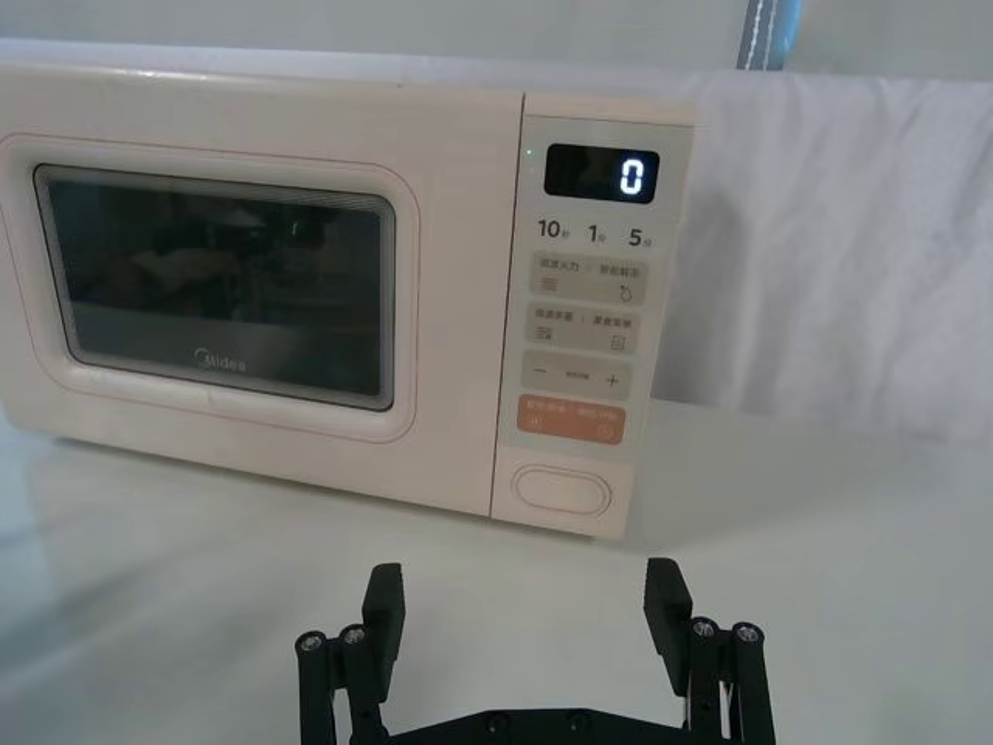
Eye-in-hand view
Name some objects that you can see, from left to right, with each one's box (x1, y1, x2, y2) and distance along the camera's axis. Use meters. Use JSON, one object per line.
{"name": "white microwave oven", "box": [0, 42, 694, 535], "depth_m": 0.330}
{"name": "white cloth", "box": [653, 73, 993, 444], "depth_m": 0.589}

